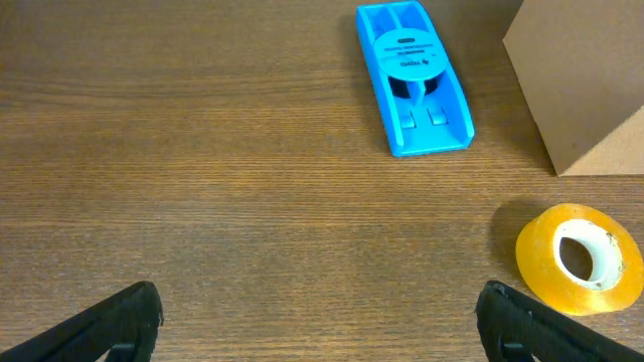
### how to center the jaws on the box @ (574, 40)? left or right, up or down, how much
Shift 6.0 inches to the right and 2.5 inches up.

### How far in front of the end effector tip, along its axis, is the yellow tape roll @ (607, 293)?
1.9 inches more.

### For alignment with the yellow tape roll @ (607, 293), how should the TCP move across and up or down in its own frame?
To center the yellow tape roll @ (607, 293) on the tool axis, the gripper moves 5.5 inches to the right and 1.8 inches down.

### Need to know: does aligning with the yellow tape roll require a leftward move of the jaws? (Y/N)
N

